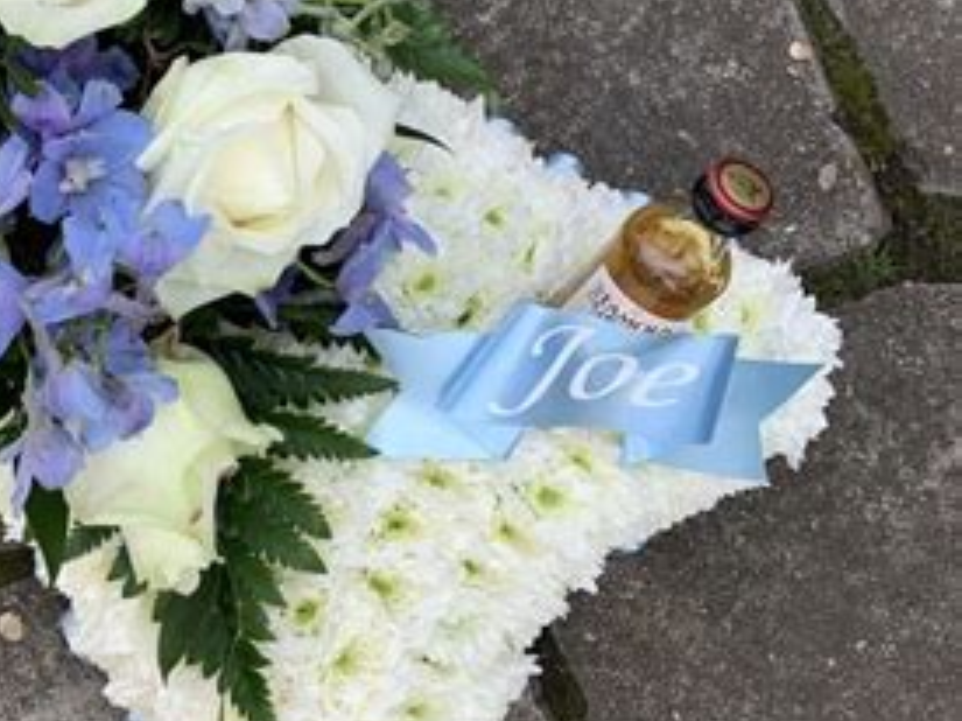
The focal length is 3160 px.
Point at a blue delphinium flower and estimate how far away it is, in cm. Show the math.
Position in the image: (68, 264)
Edge pixels: (68, 50), (71, 474)
Span in the image = √((71 − 68)² + (474 − 50)²) = 424 px
Physical span ≈ 12.5 cm
Depth = focal length × physical span ÷ span in the image = 3160 × 12.5 ÷ 424 = 93.2 cm
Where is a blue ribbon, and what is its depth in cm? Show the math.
Position in the image: (582, 390)
Edge pixels: (400, 383), (788, 397)
Span in the image = √((788 − 400)² + (397 − 383)²) = 388 px
Physical span ≈ 12.8 cm
Depth = focal length × physical span ÷ span in the image = 3160 × 12.8 ÷ 388 = 104.2 cm
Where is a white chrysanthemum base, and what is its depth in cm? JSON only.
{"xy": [393, 523], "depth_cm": 105.0}
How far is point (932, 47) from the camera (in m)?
1.233
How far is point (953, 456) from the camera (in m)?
1.208
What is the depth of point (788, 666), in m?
1.192
